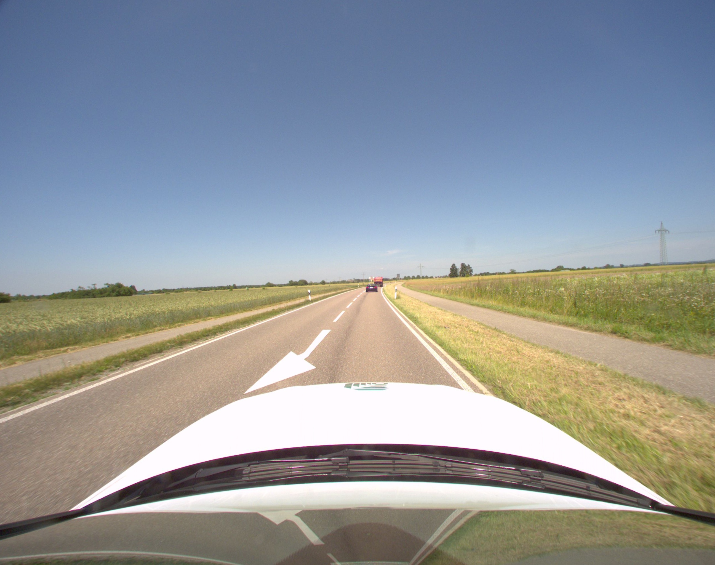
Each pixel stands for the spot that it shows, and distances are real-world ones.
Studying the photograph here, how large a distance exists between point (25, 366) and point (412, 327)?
11150 mm

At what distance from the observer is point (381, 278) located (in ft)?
257

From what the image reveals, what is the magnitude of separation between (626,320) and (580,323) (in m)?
1.67

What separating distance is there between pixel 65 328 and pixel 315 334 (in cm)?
1052

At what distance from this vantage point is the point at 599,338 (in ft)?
25.0

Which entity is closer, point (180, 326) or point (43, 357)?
point (43, 357)

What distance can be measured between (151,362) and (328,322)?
18.8 feet

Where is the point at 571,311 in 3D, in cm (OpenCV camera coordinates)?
(897, 131, 1145)

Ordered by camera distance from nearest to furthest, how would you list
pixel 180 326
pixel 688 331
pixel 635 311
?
pixel 688 331, pixel 635 311, pixel 180 326

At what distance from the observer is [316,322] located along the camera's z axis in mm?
10336

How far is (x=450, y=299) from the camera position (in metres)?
24.1

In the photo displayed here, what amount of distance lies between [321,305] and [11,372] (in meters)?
13.1

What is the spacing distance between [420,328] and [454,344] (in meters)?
2.72

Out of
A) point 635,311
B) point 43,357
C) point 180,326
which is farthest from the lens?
point 180,326

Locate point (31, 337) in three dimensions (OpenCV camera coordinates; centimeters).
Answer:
(-1148, 193, 928)

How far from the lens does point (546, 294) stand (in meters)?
17.6

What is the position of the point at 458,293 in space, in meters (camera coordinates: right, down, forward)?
(9.31, 1.19, 25.97)

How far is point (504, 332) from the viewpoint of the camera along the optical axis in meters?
8.41

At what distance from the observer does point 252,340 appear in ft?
24.0

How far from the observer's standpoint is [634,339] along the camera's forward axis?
24.1 ft

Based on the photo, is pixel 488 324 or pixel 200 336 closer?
pixel 200 336

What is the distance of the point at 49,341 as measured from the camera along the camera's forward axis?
9.64m

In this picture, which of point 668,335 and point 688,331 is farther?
point 688,331
